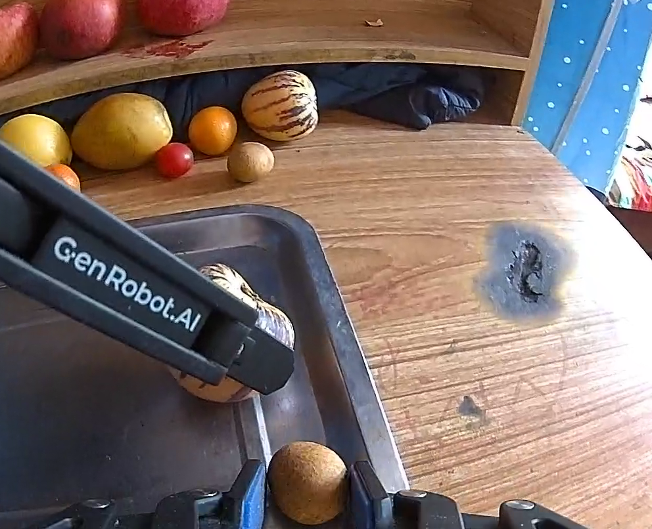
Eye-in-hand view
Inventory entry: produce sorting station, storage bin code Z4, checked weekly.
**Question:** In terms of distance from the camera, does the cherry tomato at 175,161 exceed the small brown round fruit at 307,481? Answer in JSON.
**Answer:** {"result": true}

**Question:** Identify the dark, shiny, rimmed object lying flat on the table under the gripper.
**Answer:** It is a metal baking tray.

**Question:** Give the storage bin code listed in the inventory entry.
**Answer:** The storage bin code is Z4.

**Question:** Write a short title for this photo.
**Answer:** Robot Gripper Sorting Fruit

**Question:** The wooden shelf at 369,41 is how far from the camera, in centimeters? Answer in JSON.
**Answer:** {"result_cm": 33.5}

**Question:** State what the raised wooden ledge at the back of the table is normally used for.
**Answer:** Holding or storing things

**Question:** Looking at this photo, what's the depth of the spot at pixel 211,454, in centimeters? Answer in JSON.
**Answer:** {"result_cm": 17.1}

